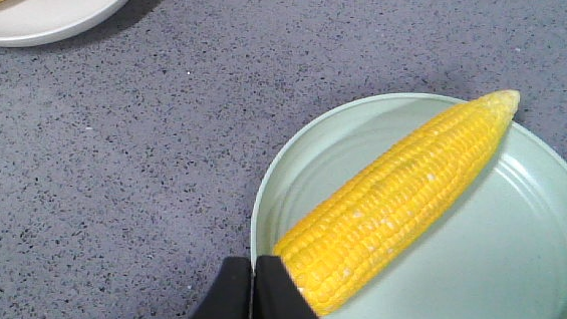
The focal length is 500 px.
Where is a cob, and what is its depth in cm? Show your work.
Location: (339, 247)
Opposite edges: (379, 157), (432, 221)
Size in the image = √((432 - 379)² + (221 - 157)²) = 83 px
Actual size ≈ 4.5 cm
Depth = focal length × actual size / size in the image = 500 × 4.5 / 83 = 27.1 cm
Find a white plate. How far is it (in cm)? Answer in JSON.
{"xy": [71, 1], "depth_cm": 39.7}
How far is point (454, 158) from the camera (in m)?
0.270
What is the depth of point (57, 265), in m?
0.302
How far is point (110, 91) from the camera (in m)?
0.360
